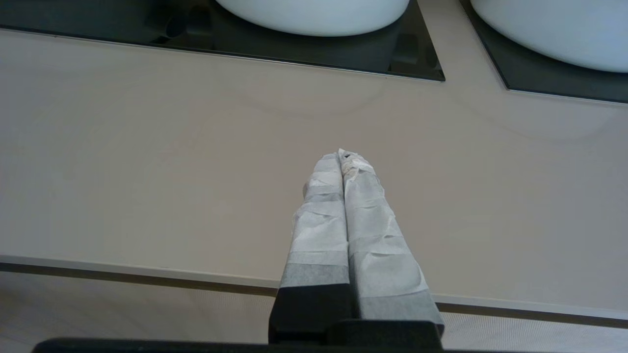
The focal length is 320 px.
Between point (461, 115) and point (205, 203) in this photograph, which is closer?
point (205, 203)

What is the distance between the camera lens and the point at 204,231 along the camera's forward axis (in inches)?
9.62

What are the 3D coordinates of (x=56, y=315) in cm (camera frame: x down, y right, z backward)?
(10.0, -18.7, -22.6)

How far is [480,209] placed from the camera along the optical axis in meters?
0.277

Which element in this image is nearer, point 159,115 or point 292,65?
point 159,115

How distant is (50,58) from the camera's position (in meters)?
0.363

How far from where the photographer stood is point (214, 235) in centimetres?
24.3

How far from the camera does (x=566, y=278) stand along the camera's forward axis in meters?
0.242

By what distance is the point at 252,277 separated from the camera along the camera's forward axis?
0.225 metres

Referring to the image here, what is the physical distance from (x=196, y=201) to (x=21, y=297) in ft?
0.437

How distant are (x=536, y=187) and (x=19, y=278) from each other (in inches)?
16.88

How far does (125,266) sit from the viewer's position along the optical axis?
22.3cm

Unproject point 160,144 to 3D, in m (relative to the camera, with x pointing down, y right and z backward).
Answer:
(-0.031, -0.146, -0.296)

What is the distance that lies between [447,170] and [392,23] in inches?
11.08

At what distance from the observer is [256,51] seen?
0.400 metres

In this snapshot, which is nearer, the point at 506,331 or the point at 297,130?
the point at 506,331

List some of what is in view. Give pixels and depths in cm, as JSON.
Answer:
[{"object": "tabletop", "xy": [147, 147], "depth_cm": 29.2}]

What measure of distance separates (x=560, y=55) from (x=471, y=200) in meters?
0.300
